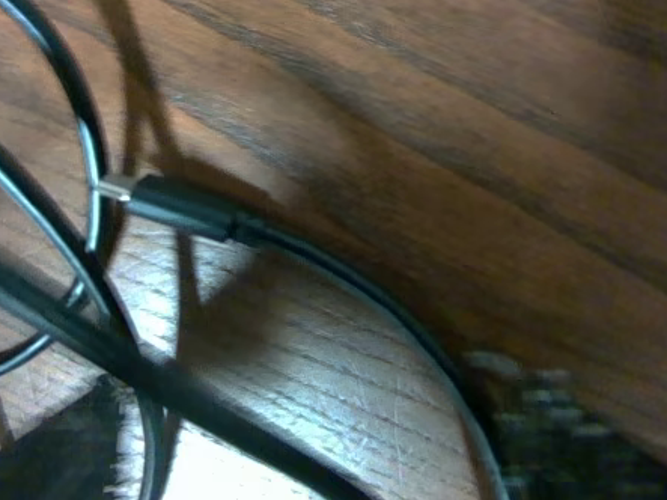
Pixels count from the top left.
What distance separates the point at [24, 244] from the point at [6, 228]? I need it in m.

Around 0.006 metres, point to point.

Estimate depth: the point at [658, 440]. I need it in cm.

Depth: 10.0 centimetres.

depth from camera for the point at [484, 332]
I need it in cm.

10.0 centimetres or so.

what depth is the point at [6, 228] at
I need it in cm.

About 11.0 centimetres.

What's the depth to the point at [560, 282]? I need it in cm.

Roughly 9.7 centimetres from the viewpoint.

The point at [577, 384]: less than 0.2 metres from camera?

yes

